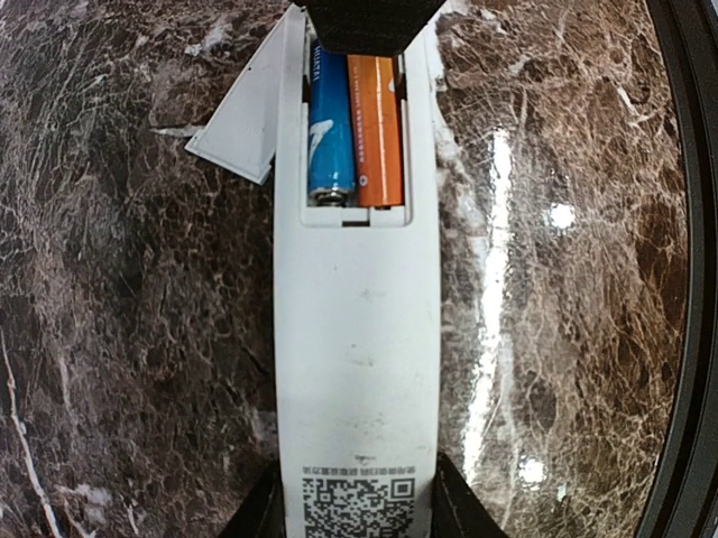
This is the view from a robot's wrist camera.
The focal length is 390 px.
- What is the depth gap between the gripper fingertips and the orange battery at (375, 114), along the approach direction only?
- Only counting the approach direction, the orange battery at (375, 114) is forward of the fingertip plane by 26 mm.
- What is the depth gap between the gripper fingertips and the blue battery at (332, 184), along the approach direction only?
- Only counting the approach direction, the blue battery at (332, 184) is forward of the fingertip plane by 19 mm.
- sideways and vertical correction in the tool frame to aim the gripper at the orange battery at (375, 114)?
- The alignment correction needed for the orange battery at (375, 114) in the gripper's own frame is 3 mm right and 86 mm up.
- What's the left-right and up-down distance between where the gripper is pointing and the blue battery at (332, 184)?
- The lateral and vertical move bringing the gripper in line with the blue battery at (332, 184) is 6 mm left and 71 mm up.
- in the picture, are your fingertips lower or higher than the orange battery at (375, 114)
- In the picture, the fingertips appear lower than the orange battery at (375, 114).
